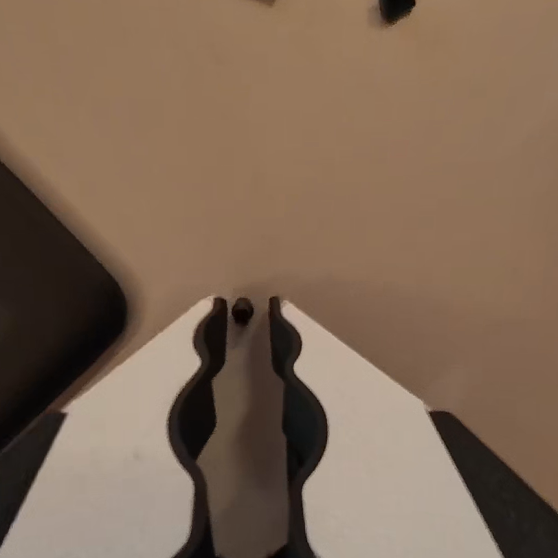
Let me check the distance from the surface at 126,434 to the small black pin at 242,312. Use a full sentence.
The segment joining the surface at 126,434 and the small black pin at 242,312 has a length of 7.4 cm.

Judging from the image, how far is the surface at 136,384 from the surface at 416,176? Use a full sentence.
The straight-line distance between the surface at 136,384 and the surface at 416,176 is 9.7 cm.

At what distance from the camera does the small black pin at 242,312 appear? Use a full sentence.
From the lens, the small black pin at 242,312 is about 15.7 cm away.

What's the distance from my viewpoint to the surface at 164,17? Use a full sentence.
Measured from the camera, the surface at 164,17 is 14.9 cm away.

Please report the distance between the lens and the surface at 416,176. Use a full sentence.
The z-distance from the camera to the surface at 416,176 is 15.7 cm.

